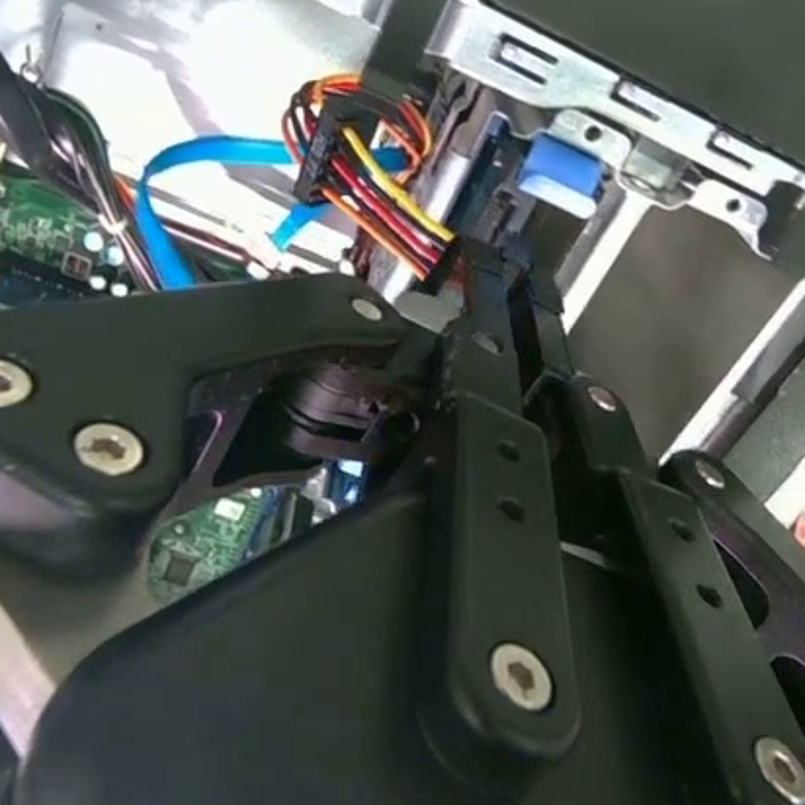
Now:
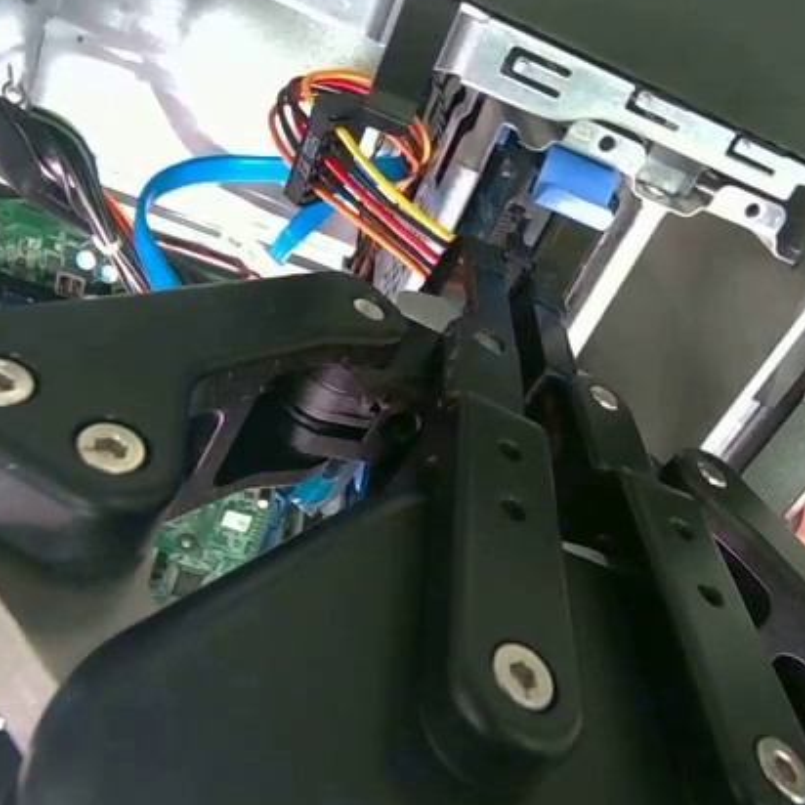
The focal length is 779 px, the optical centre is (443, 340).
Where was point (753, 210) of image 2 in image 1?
[734, 205]
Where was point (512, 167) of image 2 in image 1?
[503, 156]
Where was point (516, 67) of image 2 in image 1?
[504, 53]
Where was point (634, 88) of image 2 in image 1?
[618, 78]
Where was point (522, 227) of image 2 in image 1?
[509, 214]
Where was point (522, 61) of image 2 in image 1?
[510, 47]
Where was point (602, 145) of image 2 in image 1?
[588, 135]
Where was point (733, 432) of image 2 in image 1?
[711, 424]
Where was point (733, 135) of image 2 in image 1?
[713, 128]
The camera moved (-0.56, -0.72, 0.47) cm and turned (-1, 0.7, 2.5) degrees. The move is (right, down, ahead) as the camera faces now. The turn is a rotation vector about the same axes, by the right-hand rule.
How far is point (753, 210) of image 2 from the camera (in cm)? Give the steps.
In image 1: (734, 205)
Lens distortion: small
With the camera's turn undone = (734, 205) rotated by (1, -0.7, -2.5) degrees = (718, 179)
Parallax in x = 718 − 753 = -35 px
Pixels from centre = 718 − 443 = 275 px
Depth = (focal length × move right − pixels from centre × move ahead) / parallax = (779 × (-0.56) − 275 × 0.47) / (-35) = (-436.24 − 129.25) / (-35) = -565.49 / (-35) = 16.2 cm
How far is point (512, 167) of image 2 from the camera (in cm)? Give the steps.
In image 1: (503, 156)
Lens distortion: small
With the camera's turn undone = (503, 156) rotated by (1, -0.7, -2.5) degrees = (485, 139)
Parallax in y = 139 − 167 = -28 px
Pixels from centre = 139 − 340 = -201 px
Depth = (focal length × move down − pixels from centre × move ahead) / parallax = (779 × (-0.72) − (-201) × 0.47) / (-28) = (-560.88 − (-94.47)) / (-28) = -466.41 / (-28) = 16.7 cm
